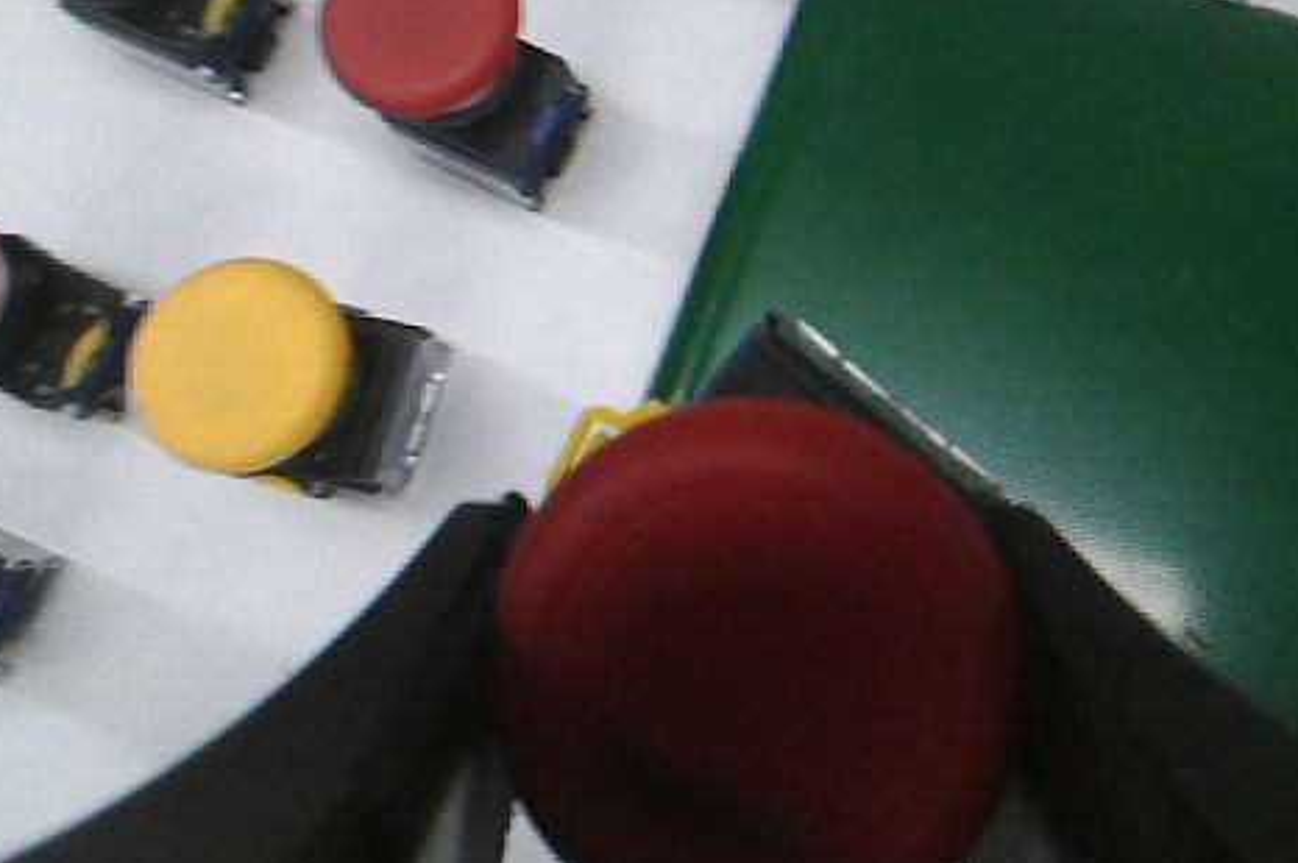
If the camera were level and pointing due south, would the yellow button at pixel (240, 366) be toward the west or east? east
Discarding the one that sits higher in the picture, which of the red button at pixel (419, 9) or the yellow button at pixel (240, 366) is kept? the yellow button
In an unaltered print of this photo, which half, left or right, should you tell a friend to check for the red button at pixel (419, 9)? left
